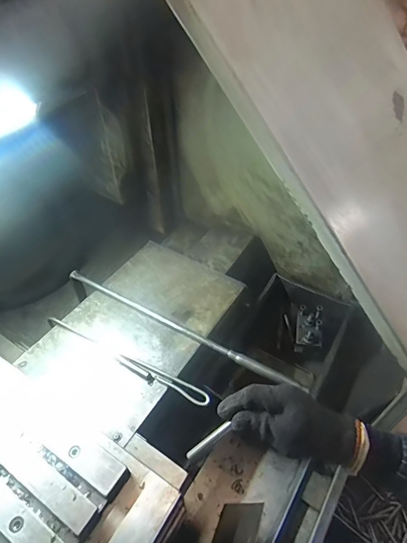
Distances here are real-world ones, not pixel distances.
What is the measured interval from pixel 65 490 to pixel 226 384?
462mm

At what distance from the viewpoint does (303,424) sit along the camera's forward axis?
41.5 cm

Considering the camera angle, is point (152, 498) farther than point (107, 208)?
No

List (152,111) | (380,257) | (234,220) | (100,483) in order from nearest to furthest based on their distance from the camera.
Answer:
(100,483) → (152,111) → (234,220) → (380,257)

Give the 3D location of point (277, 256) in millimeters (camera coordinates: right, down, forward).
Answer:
(215, -43, 1060)

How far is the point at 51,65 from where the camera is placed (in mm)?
736

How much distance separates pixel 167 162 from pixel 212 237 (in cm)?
24.8

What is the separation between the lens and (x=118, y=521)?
48.5cm

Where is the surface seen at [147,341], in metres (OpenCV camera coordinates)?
(-0.116, 0.143, 0.748)

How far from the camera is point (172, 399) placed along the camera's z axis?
29.48 inches

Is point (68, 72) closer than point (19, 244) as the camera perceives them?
Yes

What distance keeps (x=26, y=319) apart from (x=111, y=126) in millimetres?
641

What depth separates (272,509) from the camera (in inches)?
28.69

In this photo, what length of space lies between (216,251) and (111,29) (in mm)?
550

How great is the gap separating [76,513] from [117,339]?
32.8 centimetres

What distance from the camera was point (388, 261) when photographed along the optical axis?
1645mm

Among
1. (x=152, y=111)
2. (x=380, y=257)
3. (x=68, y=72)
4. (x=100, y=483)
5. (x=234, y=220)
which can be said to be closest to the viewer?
(x=100, y=483)

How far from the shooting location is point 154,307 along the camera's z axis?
2.622 ft

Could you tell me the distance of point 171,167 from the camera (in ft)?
3.431

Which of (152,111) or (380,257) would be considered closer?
(152,111)

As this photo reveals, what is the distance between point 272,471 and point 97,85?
0.906 meters

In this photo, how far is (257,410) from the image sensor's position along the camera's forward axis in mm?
435

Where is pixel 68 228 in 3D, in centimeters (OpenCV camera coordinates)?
(-41.1, -13.1, 111.1)
